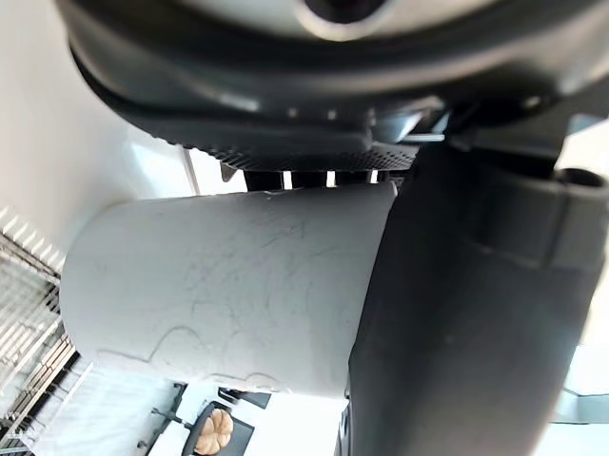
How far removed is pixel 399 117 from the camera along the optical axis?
49mm

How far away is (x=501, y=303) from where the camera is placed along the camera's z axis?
0.05 metres

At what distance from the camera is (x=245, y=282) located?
0.244ft

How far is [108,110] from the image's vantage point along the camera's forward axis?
0.381ft

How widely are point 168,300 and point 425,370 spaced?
2.80 inches

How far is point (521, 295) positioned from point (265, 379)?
0.210ft

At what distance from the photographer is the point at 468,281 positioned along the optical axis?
0.05m

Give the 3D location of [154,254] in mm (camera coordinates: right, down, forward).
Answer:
(-51, 3, 88)

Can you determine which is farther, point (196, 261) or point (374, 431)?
point (196, 261)

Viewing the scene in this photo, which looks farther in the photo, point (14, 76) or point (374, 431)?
point (14, 76)

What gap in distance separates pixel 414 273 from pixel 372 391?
0.086 ft

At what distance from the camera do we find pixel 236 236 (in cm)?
7.9

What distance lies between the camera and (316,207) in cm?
7.7

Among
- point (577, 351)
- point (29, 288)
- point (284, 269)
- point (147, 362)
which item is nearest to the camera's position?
point (577, 351)

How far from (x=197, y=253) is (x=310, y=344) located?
0.136 ft

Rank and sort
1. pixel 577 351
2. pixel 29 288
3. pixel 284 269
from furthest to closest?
1. pixel 29 288
2. pixel 284 269
3. pixel 577 351

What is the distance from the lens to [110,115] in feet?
0.39

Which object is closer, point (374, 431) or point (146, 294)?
point (374, 431)

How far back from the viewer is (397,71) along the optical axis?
0.04 meters

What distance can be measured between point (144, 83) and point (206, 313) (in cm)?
5.6

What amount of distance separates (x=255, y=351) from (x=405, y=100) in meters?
0.07

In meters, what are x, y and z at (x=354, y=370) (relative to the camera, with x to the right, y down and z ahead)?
(0.008, 0.028, 0.062)

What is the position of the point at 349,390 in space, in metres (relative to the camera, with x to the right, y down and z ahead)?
(0.008, 0.036, 0.068)
